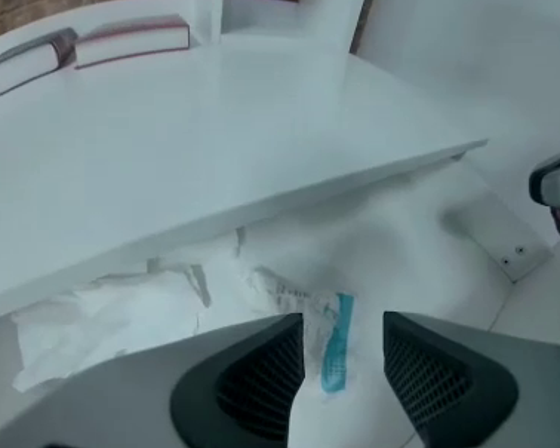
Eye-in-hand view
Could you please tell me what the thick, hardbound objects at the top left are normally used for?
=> Reading
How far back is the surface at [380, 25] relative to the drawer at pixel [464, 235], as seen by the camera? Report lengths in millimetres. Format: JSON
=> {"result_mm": 321}
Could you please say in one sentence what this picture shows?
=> The picture shows a two-fingered gripper above a white drawer-like compartment holding crumpled white items, with books on the white surface above it.
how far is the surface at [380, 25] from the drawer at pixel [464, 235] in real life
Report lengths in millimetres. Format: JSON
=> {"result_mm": 806}
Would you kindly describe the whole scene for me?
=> A gripper with two dark, textured fingertips is held over what looks like an open white drawer or compartment beneath a white surface. Inside are a crumpled white item and a crinkled white and teal packet or wrapper. Two thick books lie on the white surface at the top left.
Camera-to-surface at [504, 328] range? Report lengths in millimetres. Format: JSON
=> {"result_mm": 158}
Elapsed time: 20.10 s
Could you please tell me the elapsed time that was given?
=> 20.10 s
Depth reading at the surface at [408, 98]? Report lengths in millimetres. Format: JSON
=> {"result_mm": 250}
